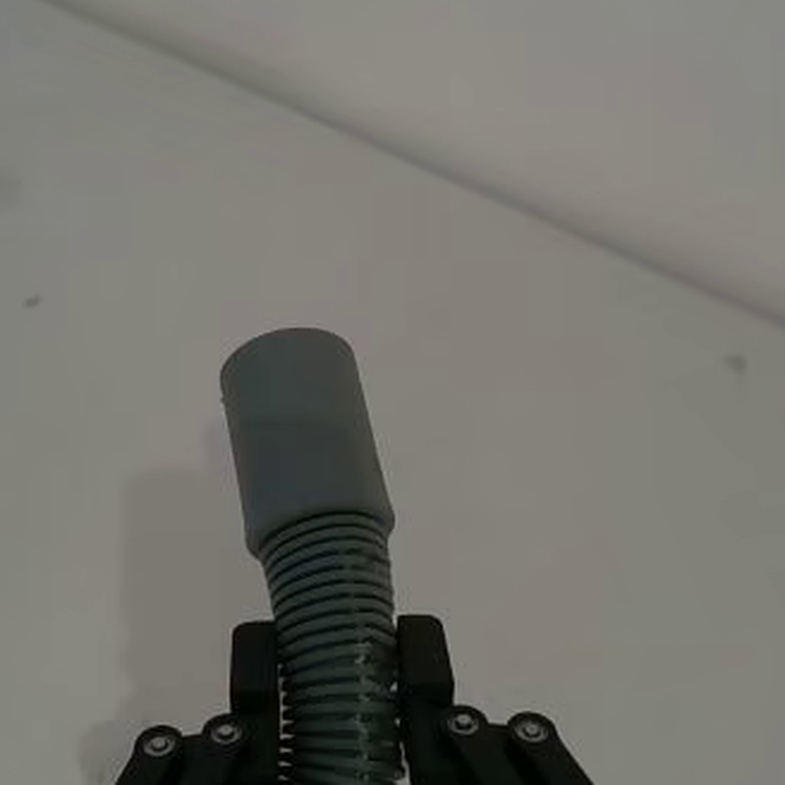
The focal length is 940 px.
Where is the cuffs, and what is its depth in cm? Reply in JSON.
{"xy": [297, 417], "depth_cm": 16.7}
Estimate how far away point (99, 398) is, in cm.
30.7
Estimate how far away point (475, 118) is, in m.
0.392
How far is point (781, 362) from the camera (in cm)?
35.4
